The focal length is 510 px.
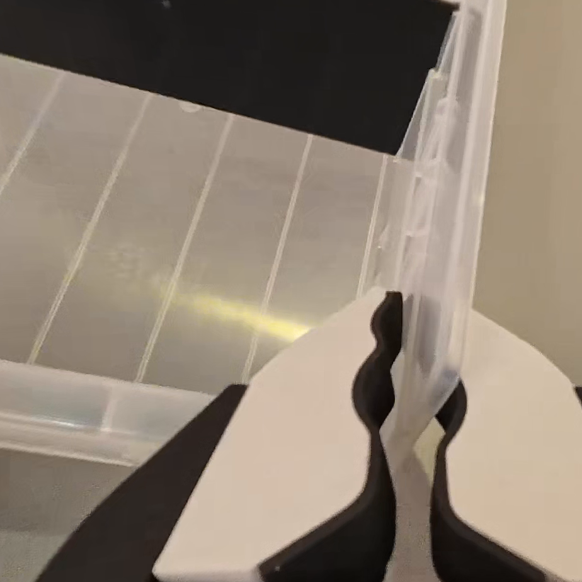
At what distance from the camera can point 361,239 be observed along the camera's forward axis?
219mm

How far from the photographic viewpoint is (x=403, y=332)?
0.417 feet

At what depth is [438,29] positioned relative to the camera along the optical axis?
0.562 ft

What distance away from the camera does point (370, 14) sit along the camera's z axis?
0.578ft

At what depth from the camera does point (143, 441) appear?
144 millimetres

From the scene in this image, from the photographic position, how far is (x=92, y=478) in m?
0.189

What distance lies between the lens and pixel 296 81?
0.210 metres
